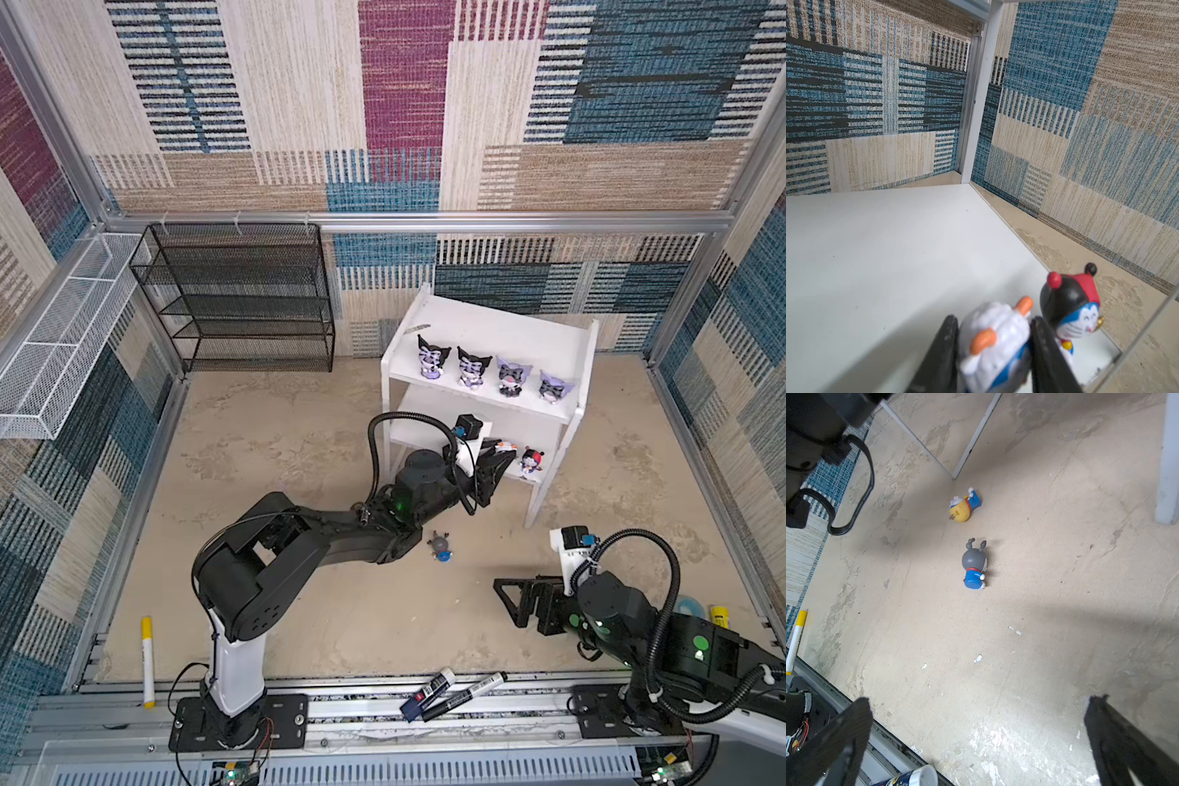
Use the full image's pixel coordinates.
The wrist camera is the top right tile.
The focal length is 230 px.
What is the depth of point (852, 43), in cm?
38.8
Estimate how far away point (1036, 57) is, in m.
0.526
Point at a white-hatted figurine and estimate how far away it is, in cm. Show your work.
Position in the image: (993, 341)
Endpoints: (958, 351), (1030, 354)
Size in pixels = sqrt((1030 - 958)^2 + (354 - 351)^2) = 72 px
Actual size ≈ 2.5 cm
Depth = focal length * actual size / size in pixels = 230 * 2.5 / 72 = 8.0 cm
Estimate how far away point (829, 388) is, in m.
0.090
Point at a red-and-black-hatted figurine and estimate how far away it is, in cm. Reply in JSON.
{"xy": [1070, 305], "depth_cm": 10.3}
